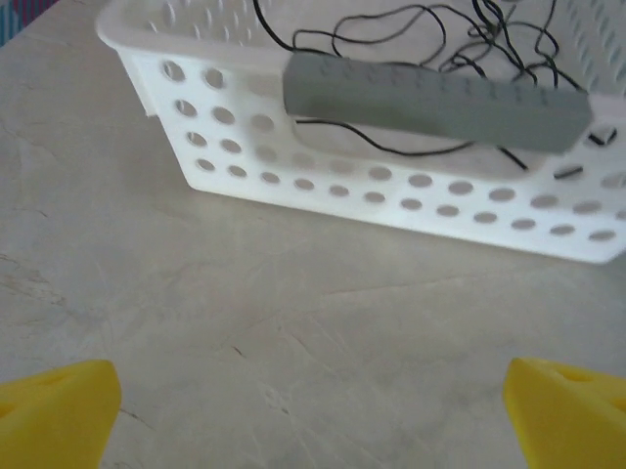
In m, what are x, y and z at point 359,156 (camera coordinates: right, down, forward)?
(0.018, -0.027, 0.133)

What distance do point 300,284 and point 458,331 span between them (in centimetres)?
6.5

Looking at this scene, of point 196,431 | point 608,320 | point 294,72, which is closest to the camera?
point 294,72

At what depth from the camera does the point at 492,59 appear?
0.807ft

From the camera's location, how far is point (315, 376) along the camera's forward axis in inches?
5.48

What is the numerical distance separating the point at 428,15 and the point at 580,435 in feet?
0.949

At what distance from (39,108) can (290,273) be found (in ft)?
0.606

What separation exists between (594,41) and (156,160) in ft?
0.830

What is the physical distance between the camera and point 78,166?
0.646ft

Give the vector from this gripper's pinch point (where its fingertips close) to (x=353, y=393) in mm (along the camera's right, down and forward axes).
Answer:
(16, 21, 43)

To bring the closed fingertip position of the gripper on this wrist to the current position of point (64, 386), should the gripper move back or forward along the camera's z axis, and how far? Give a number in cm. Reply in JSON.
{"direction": "back", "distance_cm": 1.7}

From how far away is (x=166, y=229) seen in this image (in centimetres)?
17.5

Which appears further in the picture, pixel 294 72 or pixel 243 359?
pixel 243 359

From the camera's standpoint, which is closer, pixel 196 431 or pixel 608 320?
pixel 196 431

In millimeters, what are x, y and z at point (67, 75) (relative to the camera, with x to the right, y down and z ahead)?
(-152, -102, 241)

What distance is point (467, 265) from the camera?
0.542 ft

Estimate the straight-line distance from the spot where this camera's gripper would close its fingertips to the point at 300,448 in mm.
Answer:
48

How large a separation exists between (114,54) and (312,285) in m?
0.217

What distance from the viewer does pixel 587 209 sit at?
0.437ft

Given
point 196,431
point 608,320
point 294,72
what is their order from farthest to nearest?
1. point 608,320
2. point 196,431
3. point 294,72

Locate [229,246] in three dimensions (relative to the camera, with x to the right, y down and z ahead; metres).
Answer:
(-0.034, 0.005, 0.170)

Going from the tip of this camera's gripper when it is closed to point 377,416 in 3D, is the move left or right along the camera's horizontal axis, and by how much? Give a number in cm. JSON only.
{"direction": "right", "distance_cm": 2.3}

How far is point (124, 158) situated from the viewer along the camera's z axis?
20.0 cm

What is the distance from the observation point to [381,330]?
5.86 inches

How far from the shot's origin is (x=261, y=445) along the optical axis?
0.415ft

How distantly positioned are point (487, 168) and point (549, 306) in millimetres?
73
